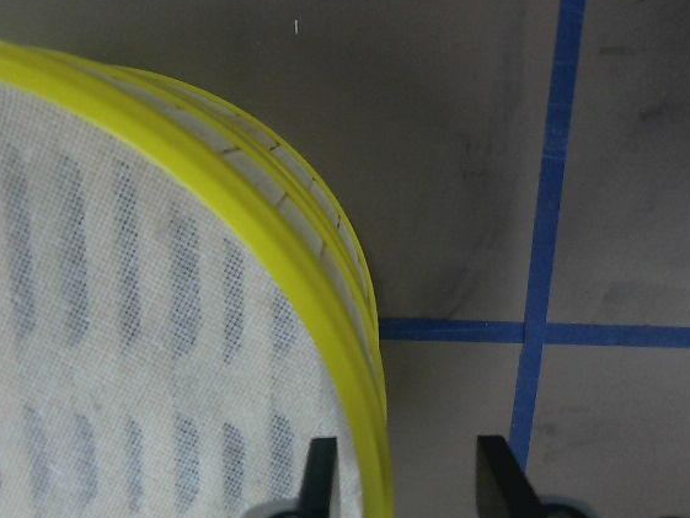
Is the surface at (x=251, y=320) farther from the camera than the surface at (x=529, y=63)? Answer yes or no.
no

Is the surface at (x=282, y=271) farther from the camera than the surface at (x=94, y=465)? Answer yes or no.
no

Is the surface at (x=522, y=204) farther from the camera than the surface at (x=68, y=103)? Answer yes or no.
yes

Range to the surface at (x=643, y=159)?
roughly 23.0 centimeters

